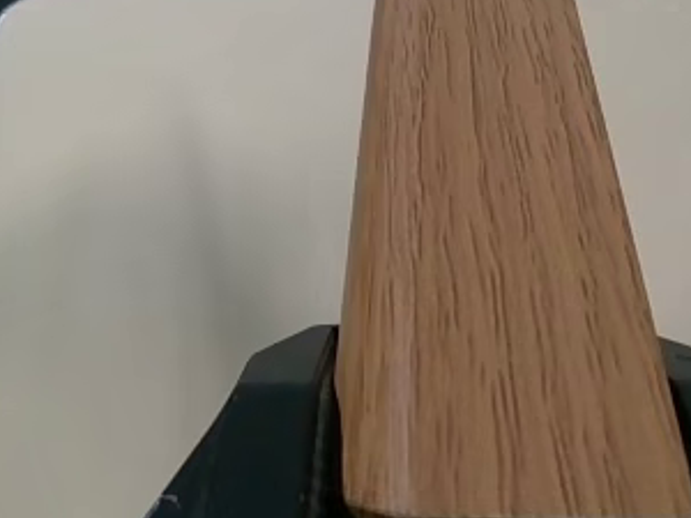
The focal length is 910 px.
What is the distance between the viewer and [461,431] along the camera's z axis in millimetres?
68

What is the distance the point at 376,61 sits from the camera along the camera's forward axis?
0.10 metres

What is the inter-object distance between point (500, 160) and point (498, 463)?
3.5 cm

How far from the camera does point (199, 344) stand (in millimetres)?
334

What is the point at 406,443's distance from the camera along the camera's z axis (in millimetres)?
68

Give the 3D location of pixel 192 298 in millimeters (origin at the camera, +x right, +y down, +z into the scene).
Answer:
(-59, 15, 353)

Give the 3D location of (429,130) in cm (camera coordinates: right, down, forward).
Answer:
(0.9, -1.3, 9.4)

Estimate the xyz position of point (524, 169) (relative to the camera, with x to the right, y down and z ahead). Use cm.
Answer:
(1.8, -0.9, 8.9)

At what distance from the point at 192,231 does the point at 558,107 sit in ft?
0.98

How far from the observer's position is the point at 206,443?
7.1cm

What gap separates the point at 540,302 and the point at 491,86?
3.2 cm

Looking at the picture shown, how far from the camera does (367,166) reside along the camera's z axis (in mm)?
93

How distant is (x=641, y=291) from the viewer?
0.08m

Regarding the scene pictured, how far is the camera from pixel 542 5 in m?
0.11

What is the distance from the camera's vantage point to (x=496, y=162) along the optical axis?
3.53 inches
